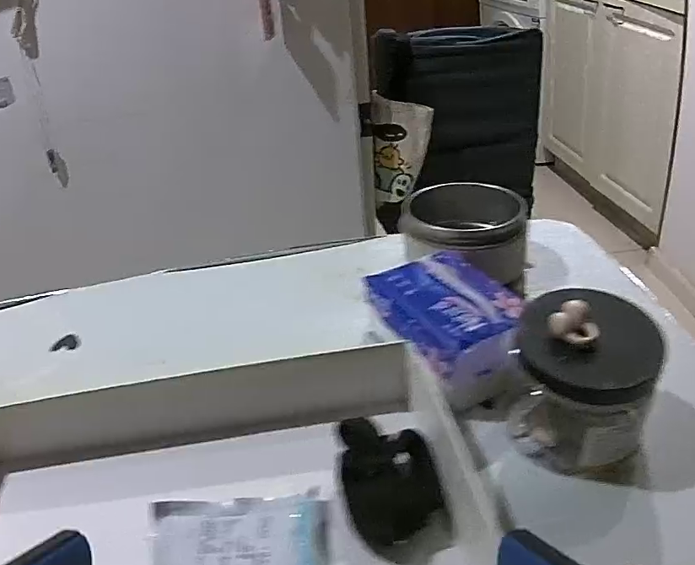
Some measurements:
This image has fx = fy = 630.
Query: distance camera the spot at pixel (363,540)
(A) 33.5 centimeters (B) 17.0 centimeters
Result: A
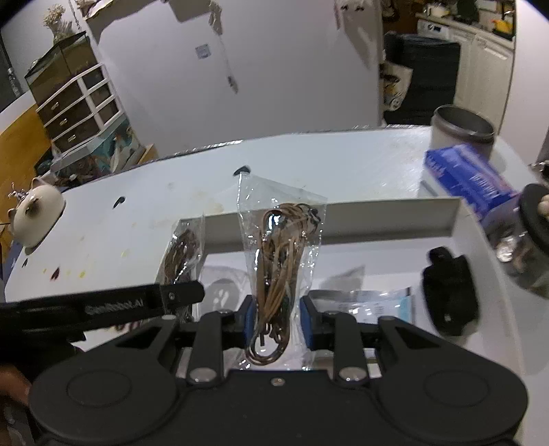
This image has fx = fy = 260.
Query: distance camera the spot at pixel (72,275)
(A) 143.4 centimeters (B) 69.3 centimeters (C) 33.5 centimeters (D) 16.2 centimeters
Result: C
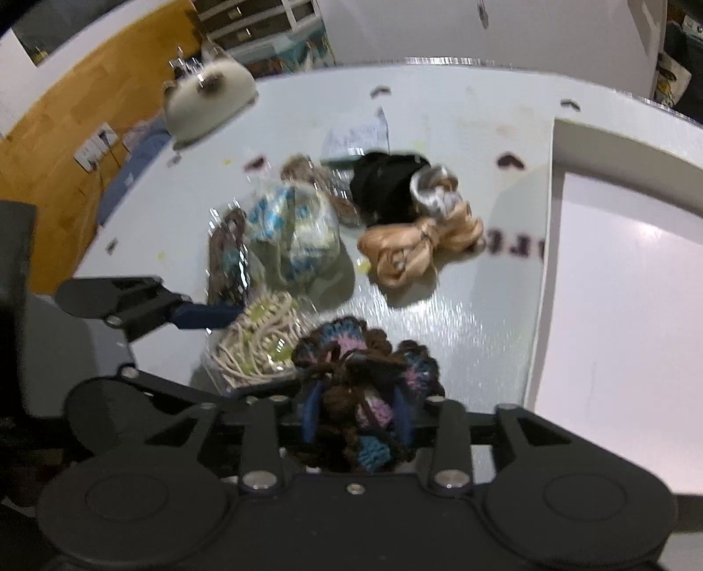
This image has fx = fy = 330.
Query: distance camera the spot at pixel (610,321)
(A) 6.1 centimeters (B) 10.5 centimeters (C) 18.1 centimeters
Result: C
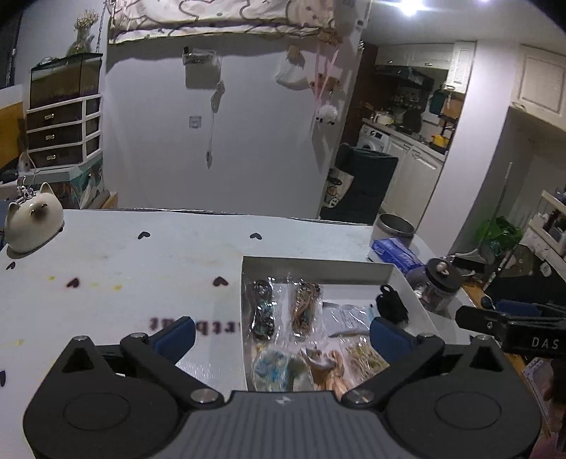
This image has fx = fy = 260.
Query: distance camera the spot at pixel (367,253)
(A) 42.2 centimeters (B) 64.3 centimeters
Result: B
